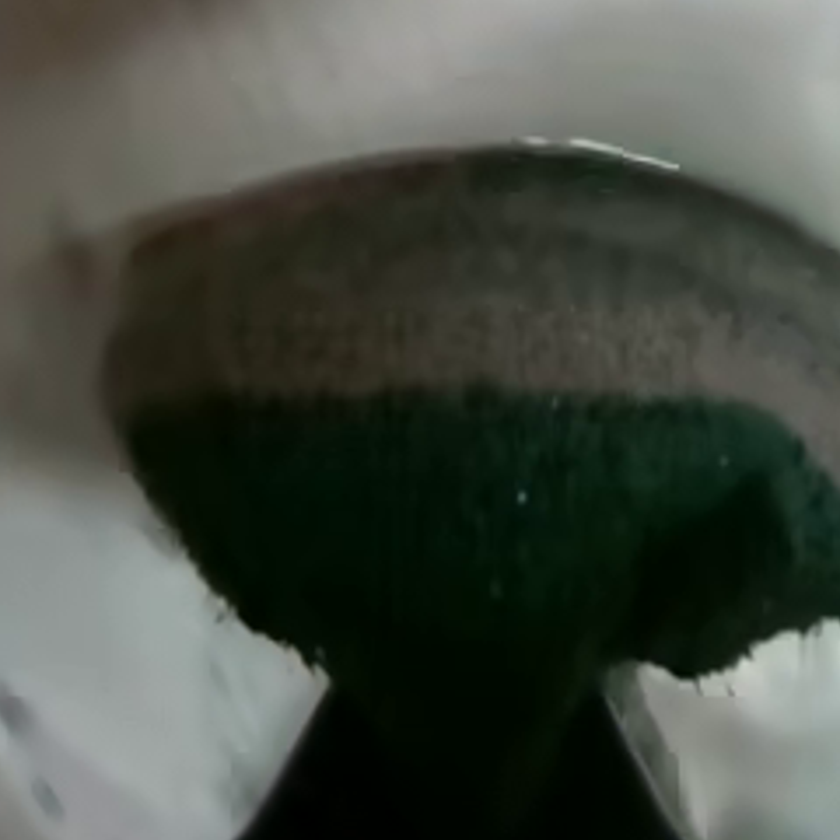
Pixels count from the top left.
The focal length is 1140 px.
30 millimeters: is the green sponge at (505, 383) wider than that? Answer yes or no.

yes

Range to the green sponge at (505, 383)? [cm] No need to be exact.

7

